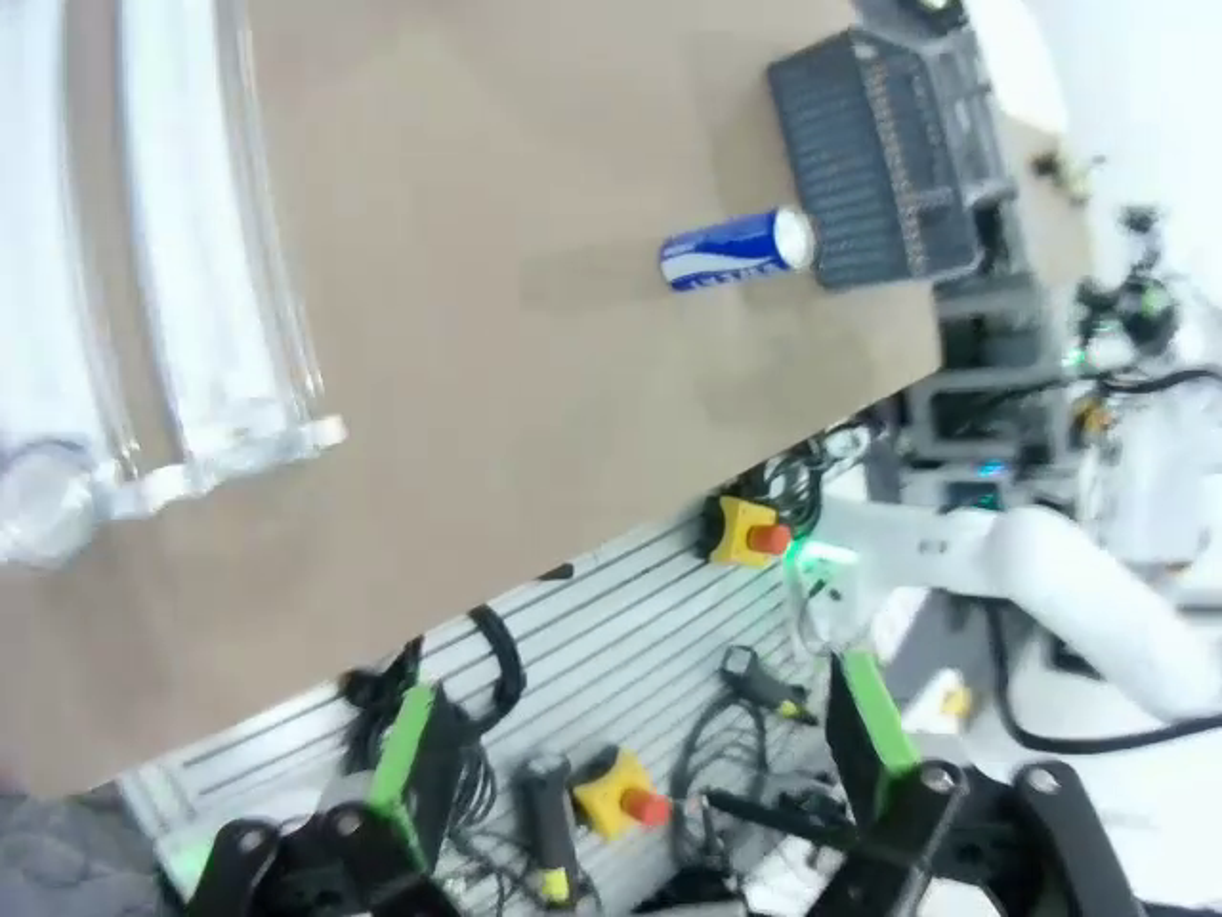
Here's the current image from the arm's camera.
- the can at pixel (736, 249) aperture needed: 5.2 cm.
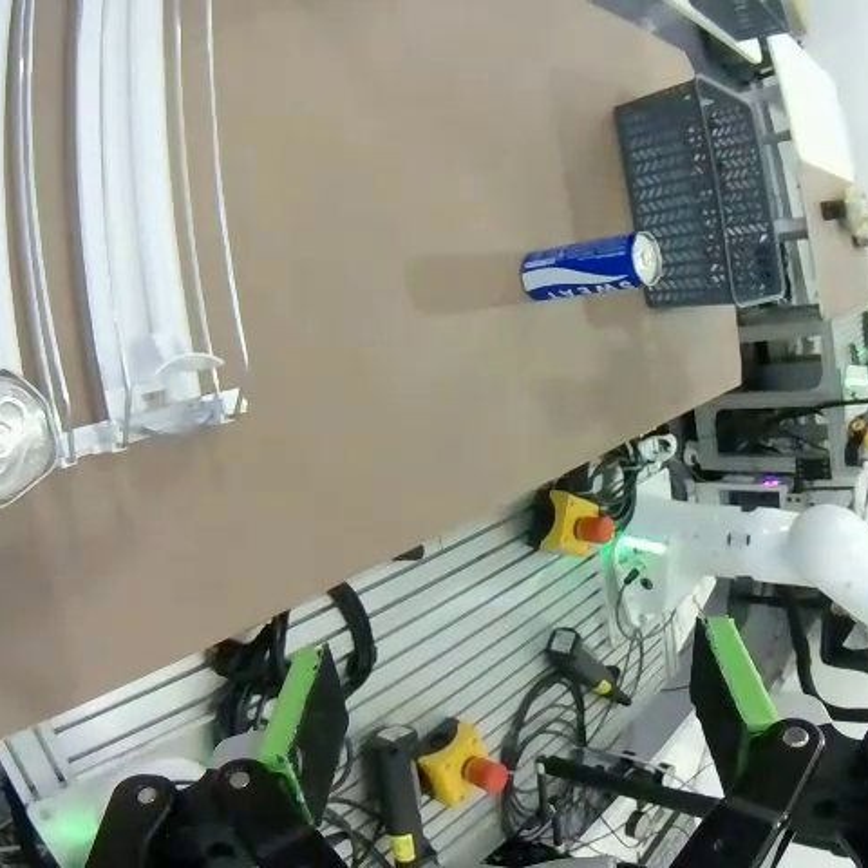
- the mid-table can at pixel (590, 270) aperture needed: 5.0 cm.
